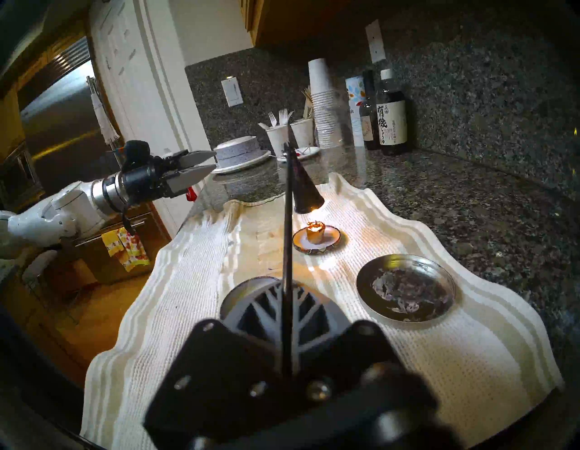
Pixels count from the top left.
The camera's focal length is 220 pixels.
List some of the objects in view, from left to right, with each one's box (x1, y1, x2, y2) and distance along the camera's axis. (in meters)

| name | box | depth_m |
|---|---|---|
| striped cloth towel | [81, 174, 563, 449] | 0.114 |
| yellow red kitchen towel | [102, 227, 150, 272] | 1.793 |
| round metal tray | [220, 276, 279, 320] | 0.194 |
| white paper cup | [266, 125, 289, 157] | 0.846 |
| small white plate | [277, 146, 320, 162] | 0.745 |
| white plastic fork | [279, 108, 288, 125] | 0.943 |
| white paper cup | [290, 118, 314, 148] | 0.839 |
| small white plate | [292, 225, 341, 254] | 0.268 |
| small lit candle | [306, 221, 325, 244] | 0.263 |
| white paper cup | [308, 58, 332, 95] | 0.688 |
| blue patterned white canister | [345, 76, 364, 147] | 0.619 |
| round metal tray | [356, 254, 456, 323] | 0.186 |
| dark glass bottle | [359, 70, 379, 150] | 0.584 |
| dark glass bottle | [376, 69, 407, 154] | 0.494 |

